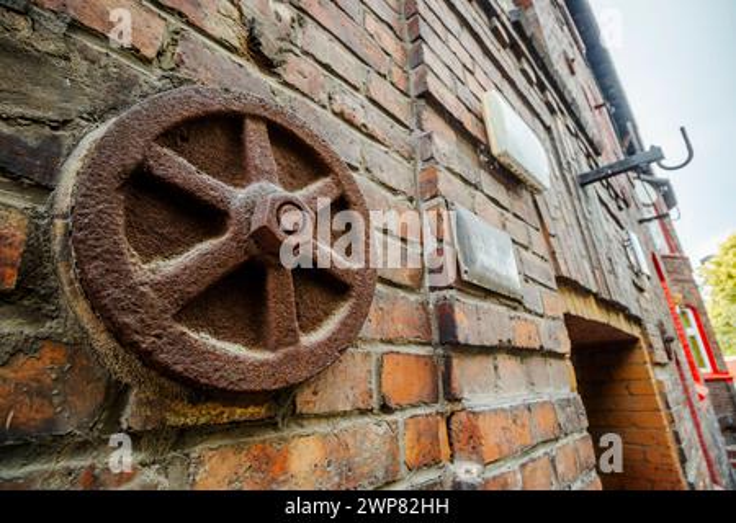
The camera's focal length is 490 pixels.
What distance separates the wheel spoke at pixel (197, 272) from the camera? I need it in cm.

41.2 centimetres

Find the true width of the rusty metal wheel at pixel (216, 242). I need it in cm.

28.4 centimetres

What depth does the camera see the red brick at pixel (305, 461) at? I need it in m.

0.488 metres

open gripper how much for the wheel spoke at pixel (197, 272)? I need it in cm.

3.4 centimetres

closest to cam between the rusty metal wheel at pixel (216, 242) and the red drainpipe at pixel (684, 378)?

The rusty metal wheel

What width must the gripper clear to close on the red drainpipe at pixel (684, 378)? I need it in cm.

9.9 centimetres

